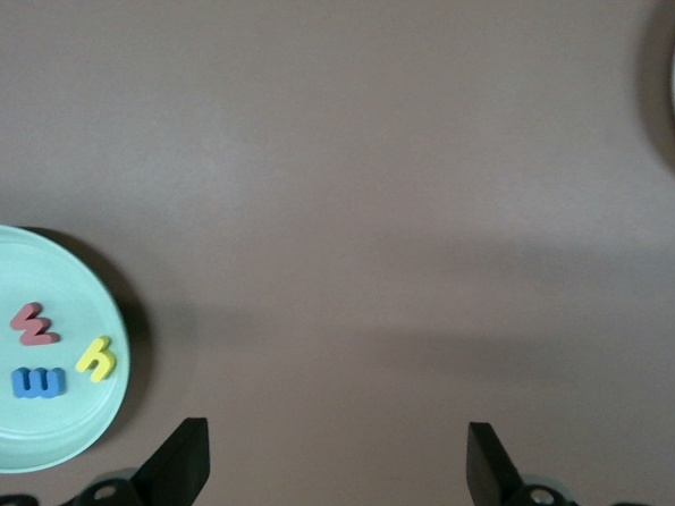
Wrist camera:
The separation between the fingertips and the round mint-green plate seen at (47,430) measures 33.2 centimetres.
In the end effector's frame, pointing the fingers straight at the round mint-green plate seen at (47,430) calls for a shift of 25.7 centimetres left and 8.3 centimetres down.
